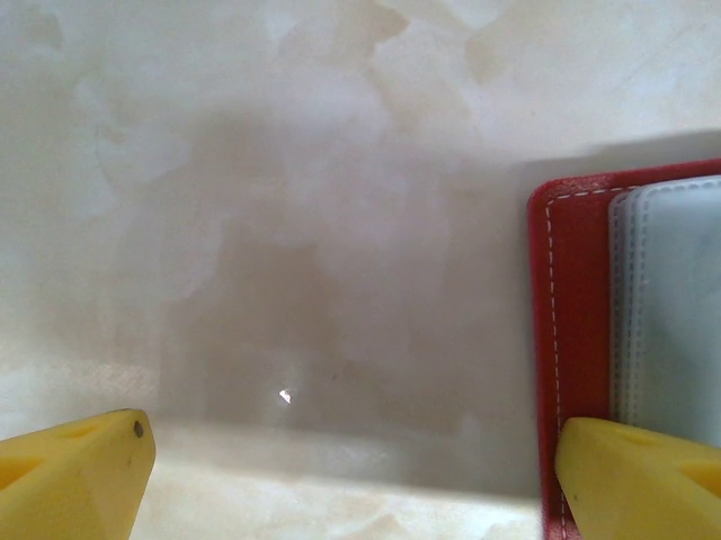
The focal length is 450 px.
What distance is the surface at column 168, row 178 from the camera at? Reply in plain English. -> The picture puts the surface at column 168, row 178 at a depth of 9.3 cm.
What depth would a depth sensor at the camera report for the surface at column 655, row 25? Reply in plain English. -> Measured from the camera, the surface at column 655, row 25 is 7.8 cm away.
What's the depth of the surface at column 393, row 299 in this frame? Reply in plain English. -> The surface at column 393, row 299 is at a depth of 9.3 cm.
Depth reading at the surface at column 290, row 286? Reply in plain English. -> The surface at column 290, row 286 sits 9.4 cm from the camera.
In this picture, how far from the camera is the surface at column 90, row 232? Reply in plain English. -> The camera is separated from the surface at column 90, row 232 by 9.7 cm.
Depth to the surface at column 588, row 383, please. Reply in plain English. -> The z-distance from the camera to the surface at column 588, row 383 is 9.0 cm.
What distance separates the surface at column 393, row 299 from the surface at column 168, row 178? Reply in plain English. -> A string stretched from the surface at column 393, row 299 to the surface at column 168, row 178 would measure 5.4 cm.
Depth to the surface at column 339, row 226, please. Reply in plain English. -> The surface at column 339, row 226 appears at a camera distance of 9.1 cm.
